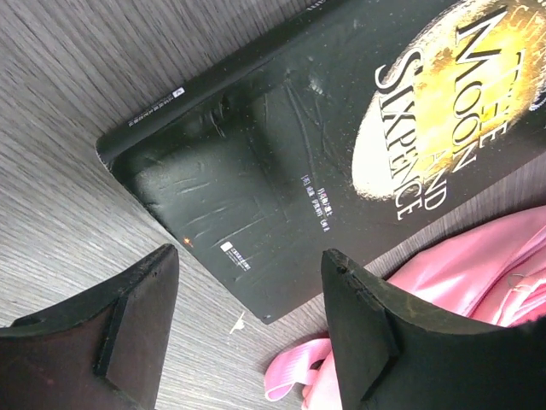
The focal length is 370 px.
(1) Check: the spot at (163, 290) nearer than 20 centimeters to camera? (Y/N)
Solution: Y
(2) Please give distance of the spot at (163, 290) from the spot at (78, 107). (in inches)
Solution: 2.6 inches
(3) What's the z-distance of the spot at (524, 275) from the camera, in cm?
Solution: 25.3 centimeters
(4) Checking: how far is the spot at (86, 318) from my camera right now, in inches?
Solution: 2.8 inches
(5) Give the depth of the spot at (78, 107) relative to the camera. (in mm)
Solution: 117 millimeters
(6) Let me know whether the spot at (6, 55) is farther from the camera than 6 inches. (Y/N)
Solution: N
